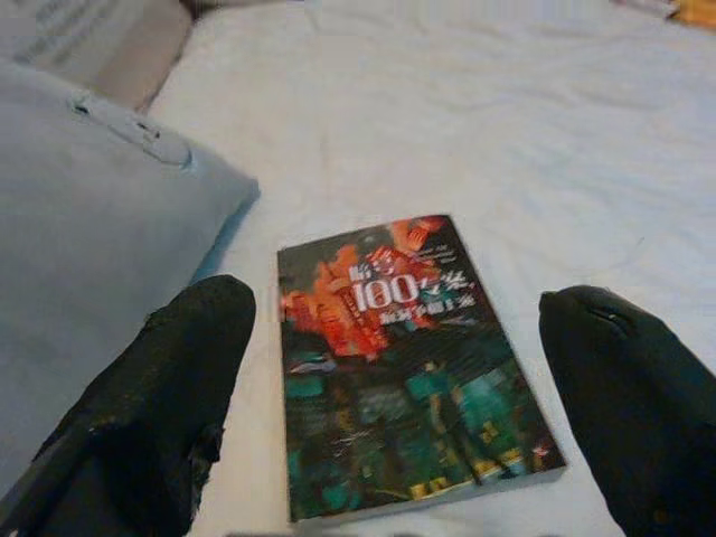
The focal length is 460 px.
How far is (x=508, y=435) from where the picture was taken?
247mm

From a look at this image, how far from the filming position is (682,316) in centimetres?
30.3

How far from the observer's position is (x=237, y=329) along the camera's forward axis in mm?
92

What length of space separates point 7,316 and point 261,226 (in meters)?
0.235

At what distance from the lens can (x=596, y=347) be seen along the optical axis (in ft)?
0.259

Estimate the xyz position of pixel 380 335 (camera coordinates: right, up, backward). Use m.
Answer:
(0.011, -0.042, -0.301)

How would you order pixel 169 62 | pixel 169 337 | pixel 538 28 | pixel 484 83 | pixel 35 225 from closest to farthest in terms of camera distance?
pixel 169 337 < pixel 35 225 < pixel 484 83 < pixel 538 28 < pixel 169 62

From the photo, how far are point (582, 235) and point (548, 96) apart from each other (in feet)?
0.785

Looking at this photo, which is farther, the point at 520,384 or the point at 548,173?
the point at 548,173

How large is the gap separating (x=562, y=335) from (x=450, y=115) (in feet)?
1.549

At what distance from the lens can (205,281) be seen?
0.313ft

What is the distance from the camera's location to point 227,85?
660 millimetres

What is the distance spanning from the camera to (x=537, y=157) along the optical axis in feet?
1.455

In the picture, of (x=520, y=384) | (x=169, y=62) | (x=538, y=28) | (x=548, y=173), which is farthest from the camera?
(x=169, y=62)

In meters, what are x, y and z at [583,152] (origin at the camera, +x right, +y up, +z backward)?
(0.212, 0.114, -0.441)

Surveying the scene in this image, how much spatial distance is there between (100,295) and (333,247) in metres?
0.174

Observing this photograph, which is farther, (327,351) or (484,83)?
(484,83)

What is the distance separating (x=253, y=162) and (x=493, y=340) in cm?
33.1

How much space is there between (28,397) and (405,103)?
484 mm

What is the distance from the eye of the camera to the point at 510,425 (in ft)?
0.824

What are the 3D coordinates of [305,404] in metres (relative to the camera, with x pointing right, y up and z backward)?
(-0.034, -0.080, -0.273)

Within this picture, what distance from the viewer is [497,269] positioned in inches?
13.73

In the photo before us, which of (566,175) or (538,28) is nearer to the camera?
(566,175)
